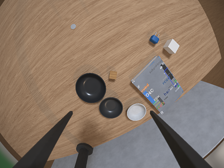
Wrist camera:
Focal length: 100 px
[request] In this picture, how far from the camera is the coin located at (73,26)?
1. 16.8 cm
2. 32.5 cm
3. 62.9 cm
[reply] 2
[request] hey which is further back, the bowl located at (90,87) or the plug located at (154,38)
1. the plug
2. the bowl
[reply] 2
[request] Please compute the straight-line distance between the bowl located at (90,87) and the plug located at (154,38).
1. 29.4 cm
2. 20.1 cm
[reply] 1
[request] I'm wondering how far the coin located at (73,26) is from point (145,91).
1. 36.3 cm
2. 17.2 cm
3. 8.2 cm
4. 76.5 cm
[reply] 1
